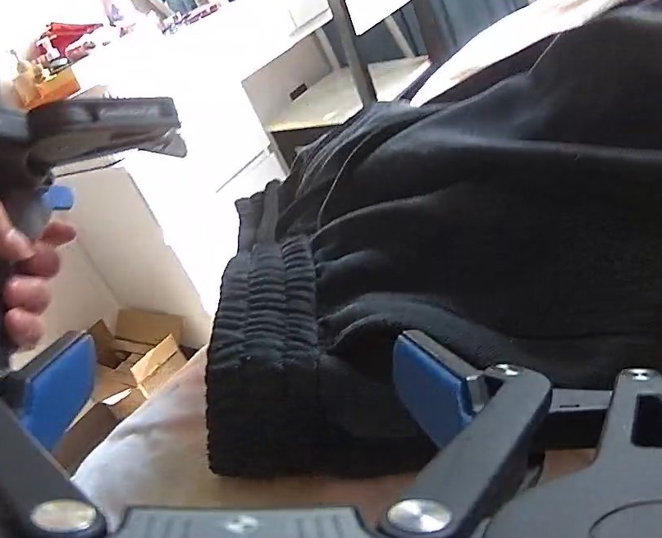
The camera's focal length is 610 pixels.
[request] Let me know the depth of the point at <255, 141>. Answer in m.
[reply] About 1.386 m from the camera.
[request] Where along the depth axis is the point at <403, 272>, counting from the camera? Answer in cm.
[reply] It's roughly 33.0 cm from the lens.
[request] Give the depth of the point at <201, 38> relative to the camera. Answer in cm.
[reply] It's about 126.0 cm away.
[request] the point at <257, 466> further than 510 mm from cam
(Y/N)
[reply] N
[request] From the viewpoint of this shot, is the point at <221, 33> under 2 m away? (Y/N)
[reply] Y
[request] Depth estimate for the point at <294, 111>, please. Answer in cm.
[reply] It's roughly 177.2 cm from the lens.
